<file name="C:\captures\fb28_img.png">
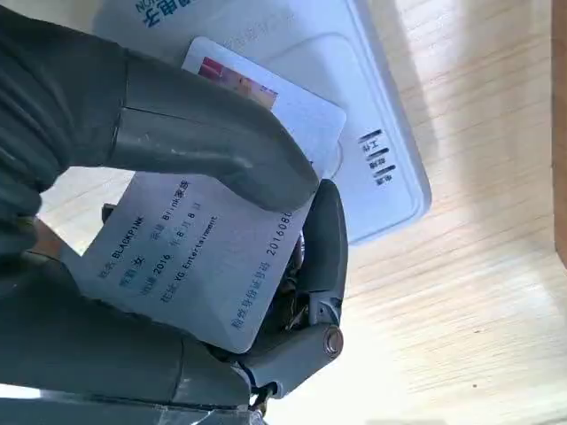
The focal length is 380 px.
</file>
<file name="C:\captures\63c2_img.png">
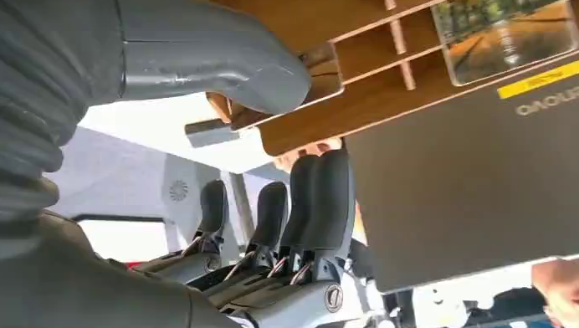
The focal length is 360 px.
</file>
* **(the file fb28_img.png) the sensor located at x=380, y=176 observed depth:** 158mm.
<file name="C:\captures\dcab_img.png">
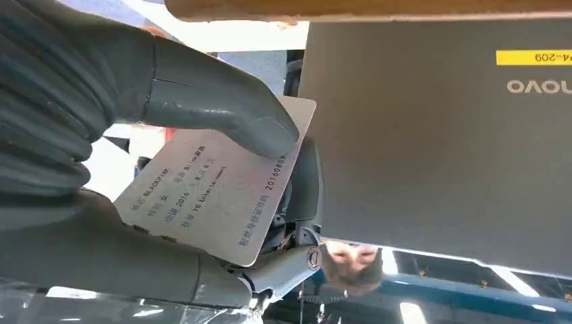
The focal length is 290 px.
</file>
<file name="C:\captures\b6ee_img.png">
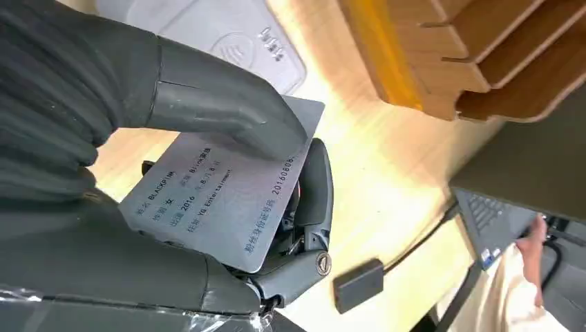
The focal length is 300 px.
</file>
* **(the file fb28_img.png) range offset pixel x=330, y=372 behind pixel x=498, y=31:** 147mm.
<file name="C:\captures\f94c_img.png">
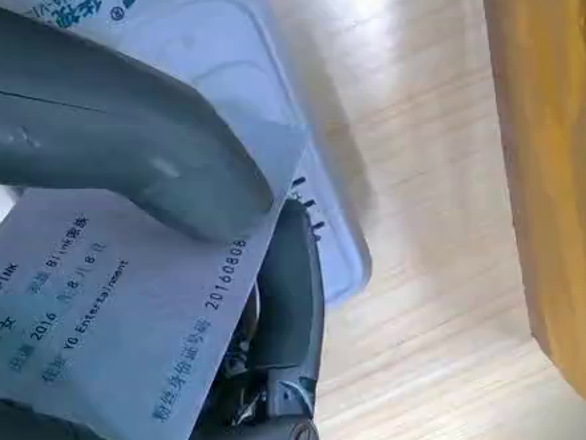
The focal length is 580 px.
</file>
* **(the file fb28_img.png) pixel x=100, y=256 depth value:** 115mm.
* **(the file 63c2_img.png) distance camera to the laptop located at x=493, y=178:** 282mm.
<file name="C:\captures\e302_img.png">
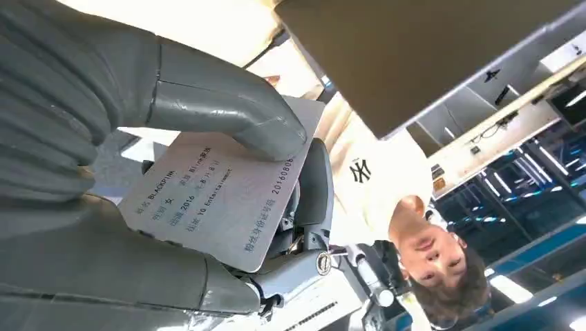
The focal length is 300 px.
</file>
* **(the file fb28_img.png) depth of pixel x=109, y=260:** 114mm.
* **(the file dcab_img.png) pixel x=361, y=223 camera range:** 196mm.
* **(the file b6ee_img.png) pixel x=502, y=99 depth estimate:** 220mm.
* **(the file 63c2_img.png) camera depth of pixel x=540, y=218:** 254mm.
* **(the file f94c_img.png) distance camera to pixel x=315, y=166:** 181mm.
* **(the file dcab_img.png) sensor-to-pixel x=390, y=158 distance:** 204mm.
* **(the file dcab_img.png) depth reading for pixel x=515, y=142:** 187mm.
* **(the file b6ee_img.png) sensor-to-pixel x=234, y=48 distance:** 207mm.
